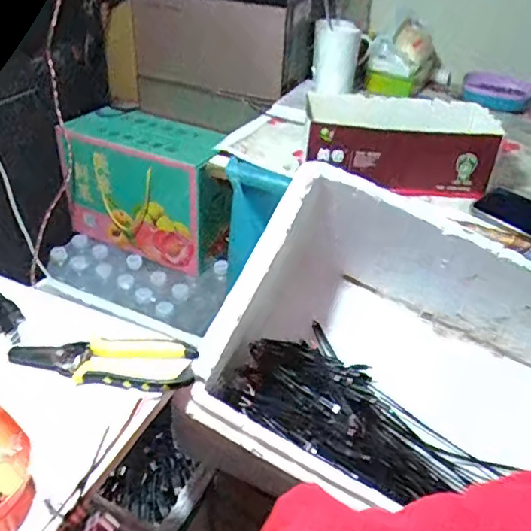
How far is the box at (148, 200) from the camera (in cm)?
113.6
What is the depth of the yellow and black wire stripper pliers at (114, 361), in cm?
51.5
